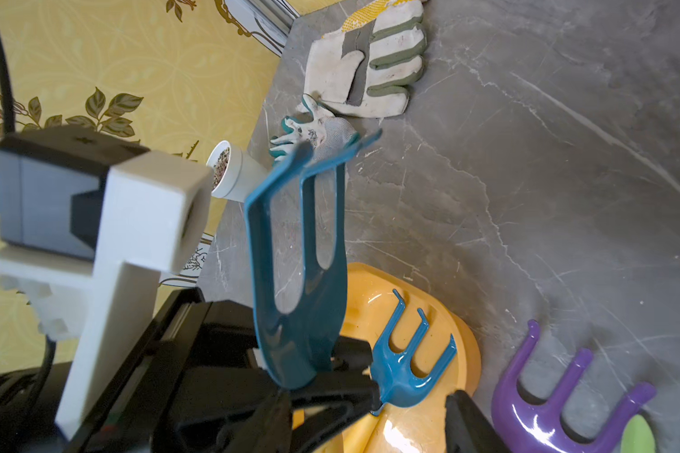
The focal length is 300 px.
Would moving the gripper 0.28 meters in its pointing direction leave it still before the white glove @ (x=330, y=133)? yes
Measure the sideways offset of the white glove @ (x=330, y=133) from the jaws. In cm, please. Around 5 centimeters left.
